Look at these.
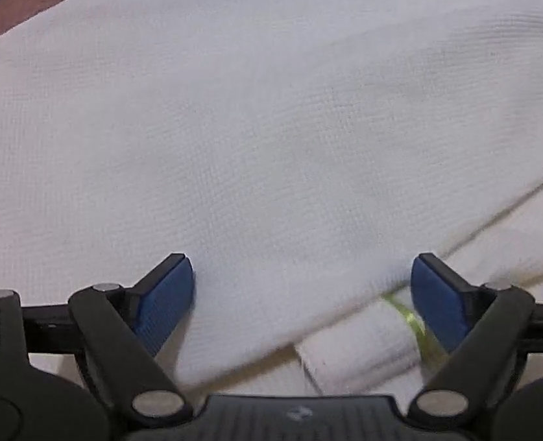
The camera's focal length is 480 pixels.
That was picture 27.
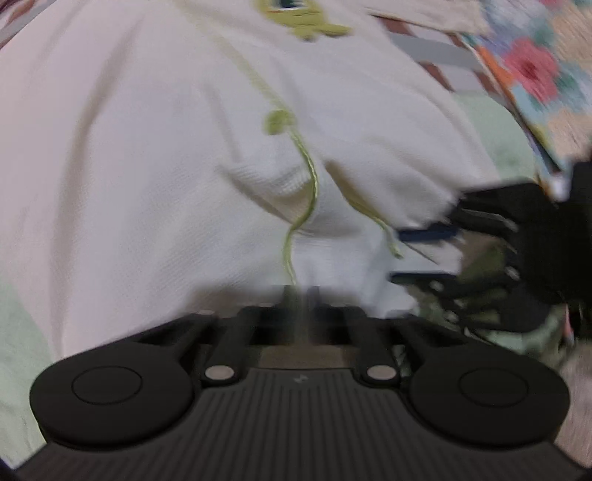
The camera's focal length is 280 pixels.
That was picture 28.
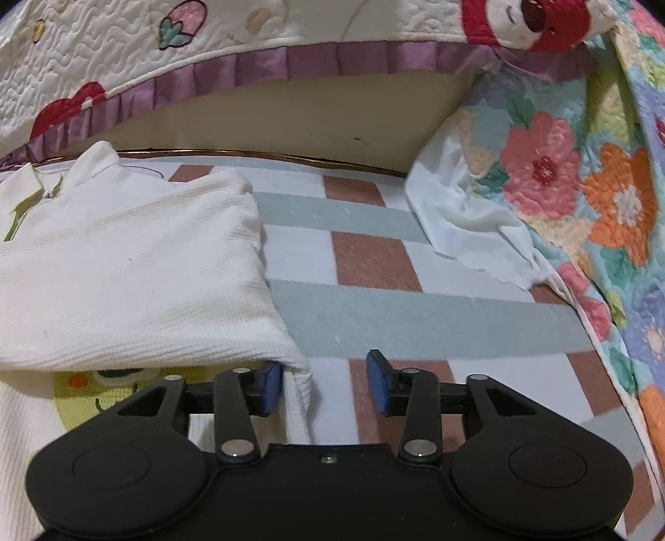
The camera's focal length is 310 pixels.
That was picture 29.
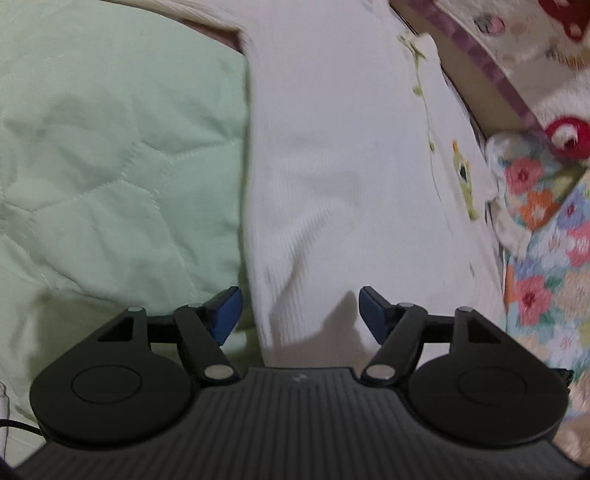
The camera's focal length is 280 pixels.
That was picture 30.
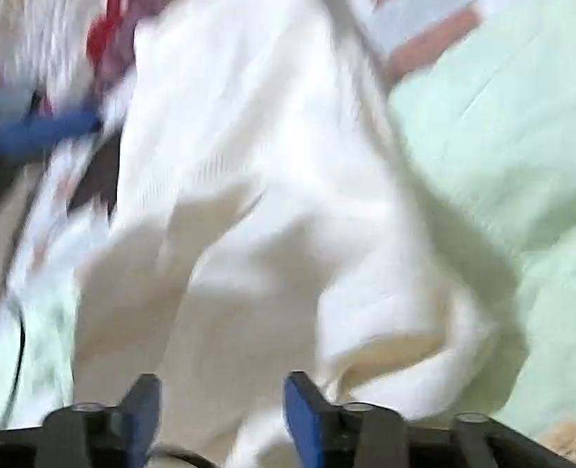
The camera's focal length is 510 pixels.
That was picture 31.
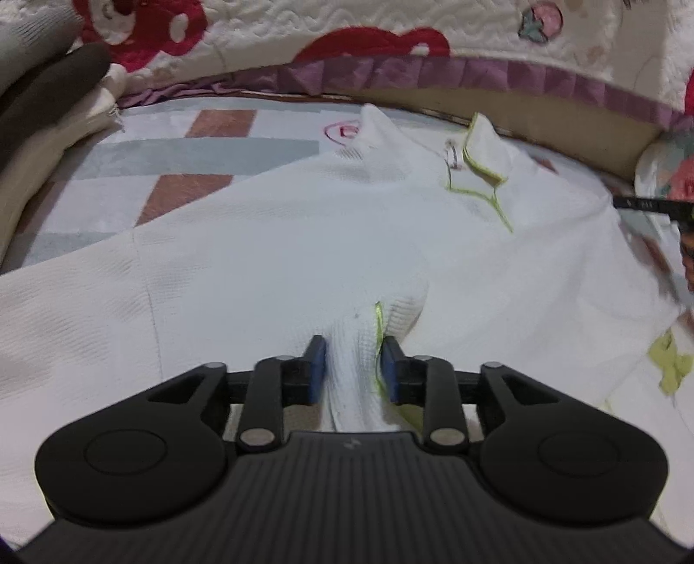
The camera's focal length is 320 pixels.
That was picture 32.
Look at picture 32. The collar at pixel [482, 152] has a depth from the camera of 333 millimetres.
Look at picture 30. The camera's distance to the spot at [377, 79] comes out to 298 millimetres.
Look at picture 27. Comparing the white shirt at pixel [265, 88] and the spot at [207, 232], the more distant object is the white shirt at pixel [265, 88].
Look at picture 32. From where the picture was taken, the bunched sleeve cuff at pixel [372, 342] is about 153 millimetres away.
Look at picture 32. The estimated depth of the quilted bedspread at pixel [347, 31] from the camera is 323 millimetres.
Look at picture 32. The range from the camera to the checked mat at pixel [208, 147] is 289 millimetres.
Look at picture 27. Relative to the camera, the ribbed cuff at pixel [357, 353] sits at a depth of 159 millimetres.
